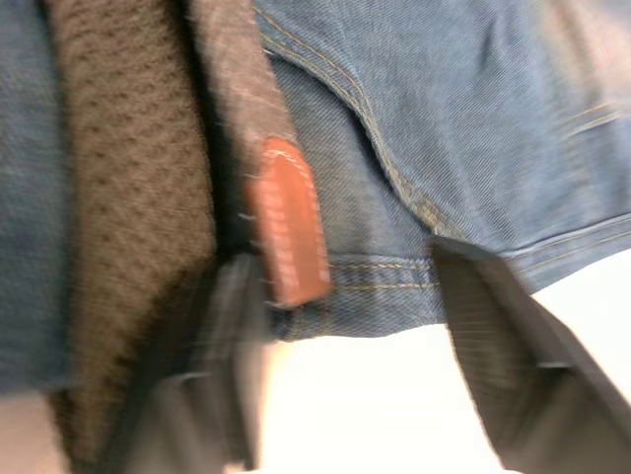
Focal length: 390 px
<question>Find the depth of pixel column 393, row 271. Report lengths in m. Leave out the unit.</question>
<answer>0.123</answer>
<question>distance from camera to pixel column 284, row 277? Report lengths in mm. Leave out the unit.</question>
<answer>90</answer>
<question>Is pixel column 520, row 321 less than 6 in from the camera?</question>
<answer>Yes.</answer>
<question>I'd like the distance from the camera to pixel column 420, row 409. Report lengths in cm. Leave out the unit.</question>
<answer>14.2</answer>
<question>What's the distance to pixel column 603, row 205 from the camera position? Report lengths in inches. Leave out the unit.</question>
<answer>8.5</answer>
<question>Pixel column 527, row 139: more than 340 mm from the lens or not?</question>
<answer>No.</answer>
